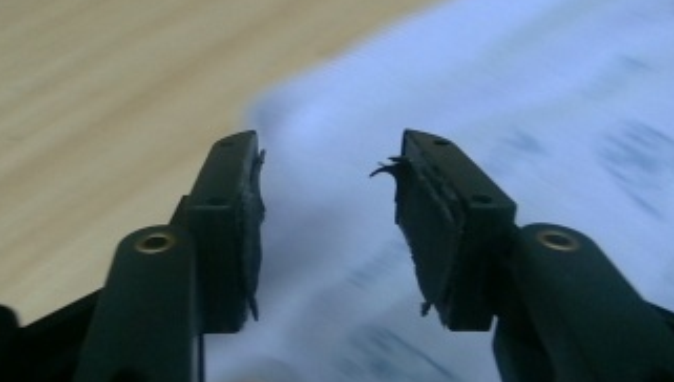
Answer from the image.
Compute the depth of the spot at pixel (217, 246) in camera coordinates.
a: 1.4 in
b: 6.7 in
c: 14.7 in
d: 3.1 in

d

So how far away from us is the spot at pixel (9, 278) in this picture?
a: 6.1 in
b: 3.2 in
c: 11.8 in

a

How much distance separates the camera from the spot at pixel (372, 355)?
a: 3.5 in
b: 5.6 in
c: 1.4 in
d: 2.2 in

b

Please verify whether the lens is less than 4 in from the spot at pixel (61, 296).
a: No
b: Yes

a

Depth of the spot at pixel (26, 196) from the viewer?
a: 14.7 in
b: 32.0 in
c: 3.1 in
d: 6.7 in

d

